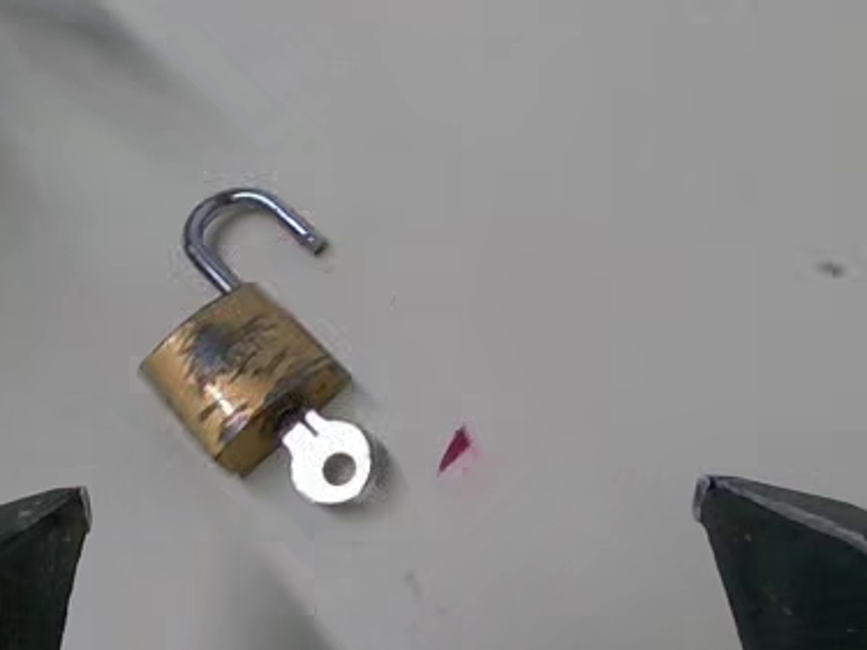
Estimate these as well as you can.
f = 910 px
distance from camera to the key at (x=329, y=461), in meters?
Around 0.140 m
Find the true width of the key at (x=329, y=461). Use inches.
Around 0.6 in
